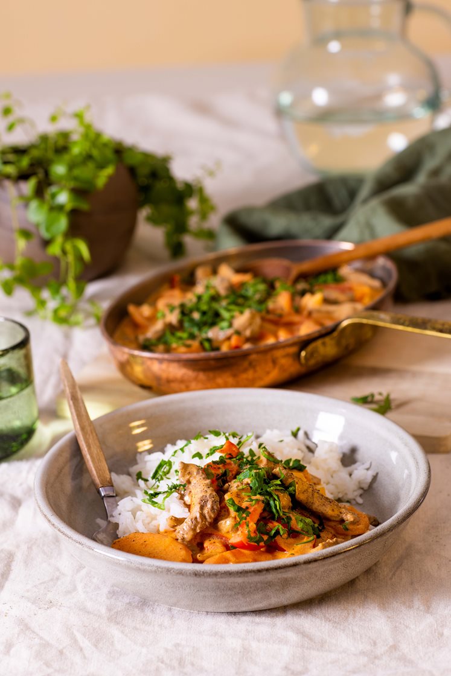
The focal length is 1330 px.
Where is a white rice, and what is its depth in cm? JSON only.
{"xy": [274, 443], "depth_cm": 80.0}
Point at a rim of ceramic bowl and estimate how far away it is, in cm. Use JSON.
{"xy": [253, 566], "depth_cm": 67.1}
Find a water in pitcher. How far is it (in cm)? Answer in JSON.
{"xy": [351, 140], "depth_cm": 129.8}
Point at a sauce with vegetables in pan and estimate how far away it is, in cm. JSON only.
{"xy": [242, 309], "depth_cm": 95.3}
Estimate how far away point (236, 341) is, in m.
0.918
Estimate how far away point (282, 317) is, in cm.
96.7
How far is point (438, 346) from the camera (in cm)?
99.6
